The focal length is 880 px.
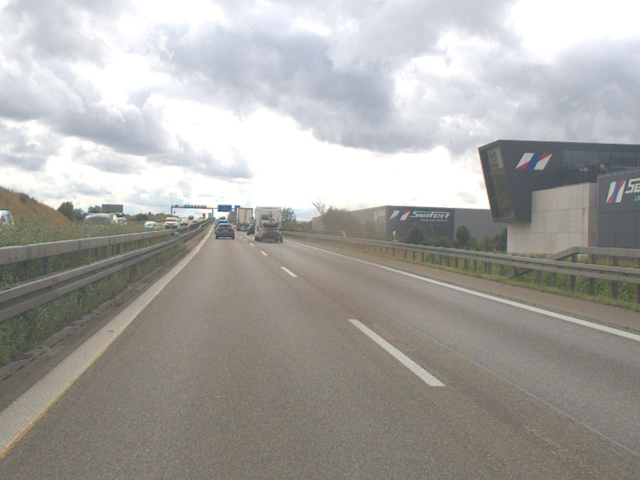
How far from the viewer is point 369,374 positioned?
9.29m

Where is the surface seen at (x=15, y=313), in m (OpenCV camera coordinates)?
(-3.35, 0.78, 9.55)

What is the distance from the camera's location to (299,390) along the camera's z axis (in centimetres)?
821

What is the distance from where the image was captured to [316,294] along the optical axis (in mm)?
19629

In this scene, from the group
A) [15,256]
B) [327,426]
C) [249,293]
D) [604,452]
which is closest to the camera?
[604,452]

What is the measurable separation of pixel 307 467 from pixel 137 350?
5.41 metres

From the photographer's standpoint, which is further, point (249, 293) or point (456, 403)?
point (249, 293)

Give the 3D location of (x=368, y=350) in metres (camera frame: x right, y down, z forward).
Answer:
(0.59, 1.31, 11.13)

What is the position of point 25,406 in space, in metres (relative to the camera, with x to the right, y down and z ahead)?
(-2.45, 1.33, 7.24)

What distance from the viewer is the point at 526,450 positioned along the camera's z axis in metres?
6.27

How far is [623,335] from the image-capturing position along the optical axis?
13372mm

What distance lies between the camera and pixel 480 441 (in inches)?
255

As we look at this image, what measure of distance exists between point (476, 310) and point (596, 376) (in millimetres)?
7226

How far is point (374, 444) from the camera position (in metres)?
6.35

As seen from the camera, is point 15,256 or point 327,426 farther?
point 15,256

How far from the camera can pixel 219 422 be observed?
6875 mm

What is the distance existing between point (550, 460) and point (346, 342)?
574 centimetres

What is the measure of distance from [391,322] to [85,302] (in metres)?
5.08

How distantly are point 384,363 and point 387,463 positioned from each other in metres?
4.26

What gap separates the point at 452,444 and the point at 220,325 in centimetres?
738

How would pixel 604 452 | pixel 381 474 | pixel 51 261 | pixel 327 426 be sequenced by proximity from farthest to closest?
pixel 51 261 > pixel 327 426 > pixel 604 452 > pixel 381 474

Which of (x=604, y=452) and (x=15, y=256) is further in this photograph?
(x=15, y=256)

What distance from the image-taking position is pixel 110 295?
57.5 ft
